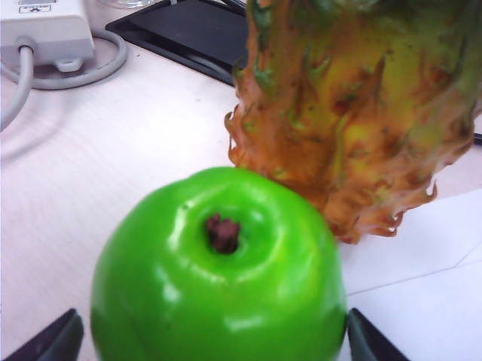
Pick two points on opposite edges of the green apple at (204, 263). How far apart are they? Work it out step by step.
Physical span ≈ 6.5 cm
Opposite edges: (97, 263), (340, 263)
Span in the image = 340 - 97 = 243 px
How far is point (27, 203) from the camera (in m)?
0.171
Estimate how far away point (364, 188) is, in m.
0.116
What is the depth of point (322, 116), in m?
0.104
